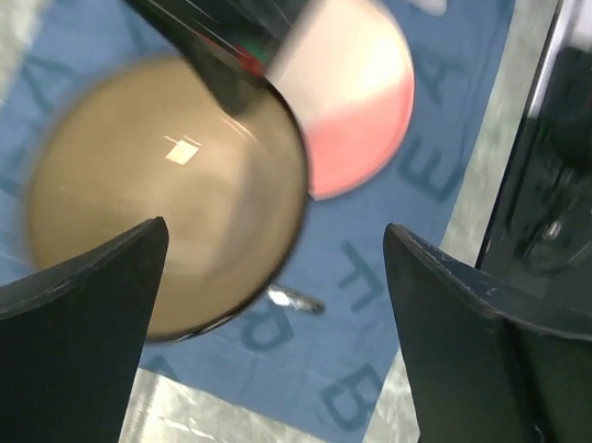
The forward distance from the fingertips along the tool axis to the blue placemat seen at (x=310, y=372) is 0.030 meters.
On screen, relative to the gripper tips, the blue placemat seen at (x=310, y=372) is lower.
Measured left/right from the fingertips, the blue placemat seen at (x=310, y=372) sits 0.023 meters right.
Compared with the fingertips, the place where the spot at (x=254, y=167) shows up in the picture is higher.
